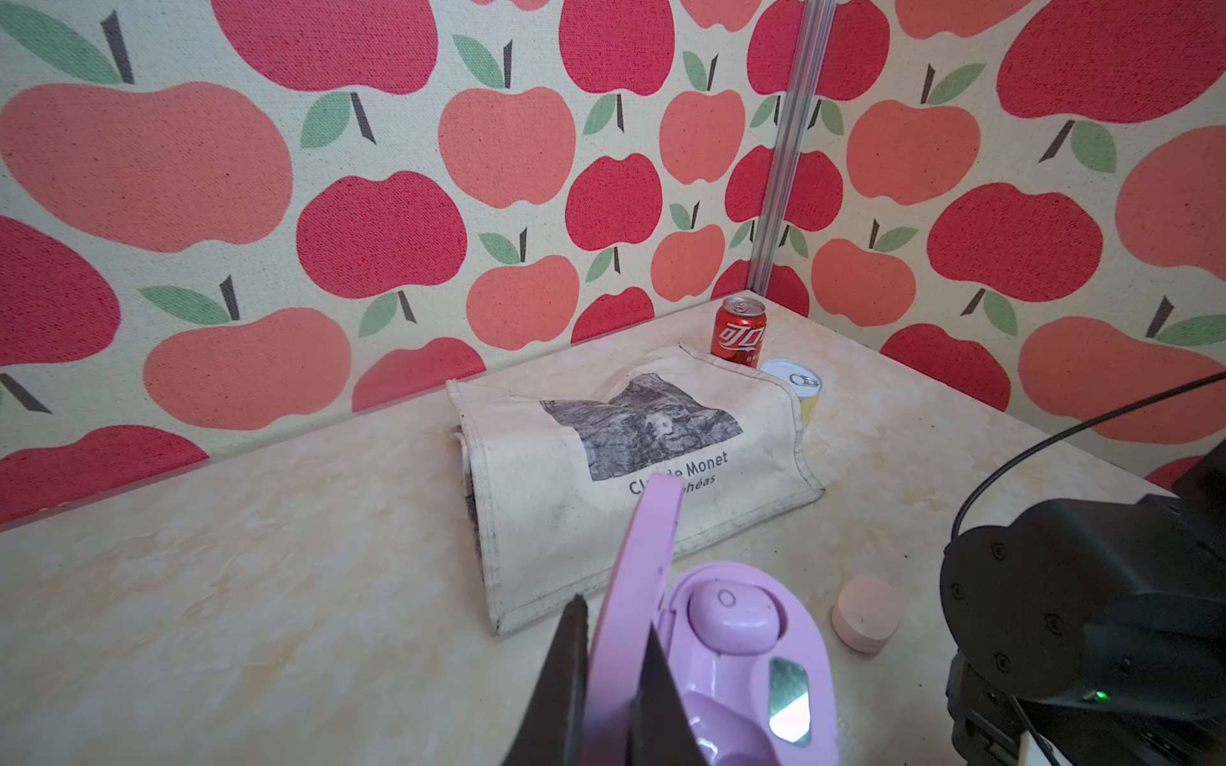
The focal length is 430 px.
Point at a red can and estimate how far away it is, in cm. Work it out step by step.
Pixel: (738, 333)
Edge pixels: (714, 325), (763, 335)
Size in the image = √((763 - 714)² + (335 - 325)²) = 50 px
Physical size ≈ 6.1 cm
Distance = focal length × physical size / size in the image = 430 × 6.1 / 50 = 52.5 cm
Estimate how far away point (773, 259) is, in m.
0.92
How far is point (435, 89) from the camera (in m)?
0.49
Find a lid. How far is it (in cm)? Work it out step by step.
Pixel: (811, 384)
Edge pixels: (771, 360), (819, 393)
Size in the image = √((819 - 771)² + (393 - 360)²) = 58 px
Physical size ≈ 6.9 cm
Distance = focal length × physical size / size in the image = 430 × 6.9 / 58 = 51.2 cm
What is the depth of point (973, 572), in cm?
18.6
